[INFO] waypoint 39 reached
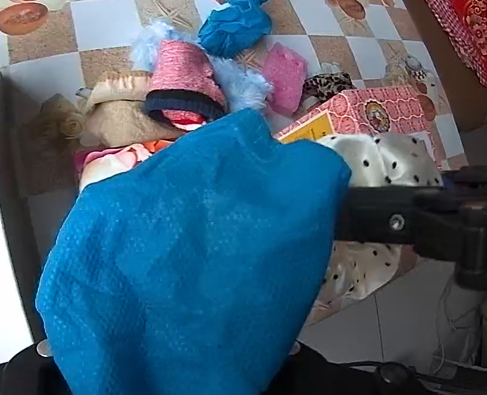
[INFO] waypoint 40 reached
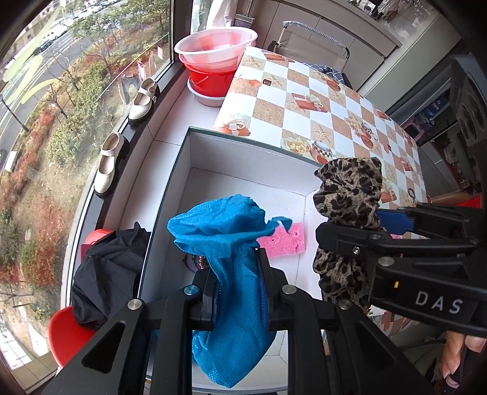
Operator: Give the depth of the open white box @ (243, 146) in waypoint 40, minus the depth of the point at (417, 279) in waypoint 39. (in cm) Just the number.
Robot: -100.4
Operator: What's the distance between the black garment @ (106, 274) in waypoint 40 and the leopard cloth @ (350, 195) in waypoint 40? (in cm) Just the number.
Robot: 48.1
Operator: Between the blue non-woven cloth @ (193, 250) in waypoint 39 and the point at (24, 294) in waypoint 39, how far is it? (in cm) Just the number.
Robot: 15.4
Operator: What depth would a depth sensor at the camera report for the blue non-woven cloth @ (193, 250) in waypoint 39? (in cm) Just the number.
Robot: 7.0
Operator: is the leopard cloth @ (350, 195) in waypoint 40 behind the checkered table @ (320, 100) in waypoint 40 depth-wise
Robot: No
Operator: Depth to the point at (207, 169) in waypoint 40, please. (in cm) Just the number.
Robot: 28.5
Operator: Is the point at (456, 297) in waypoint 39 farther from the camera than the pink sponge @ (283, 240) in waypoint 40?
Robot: Yes
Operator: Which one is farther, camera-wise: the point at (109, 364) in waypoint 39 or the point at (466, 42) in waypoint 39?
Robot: point at (466, 42) in waypoint 39
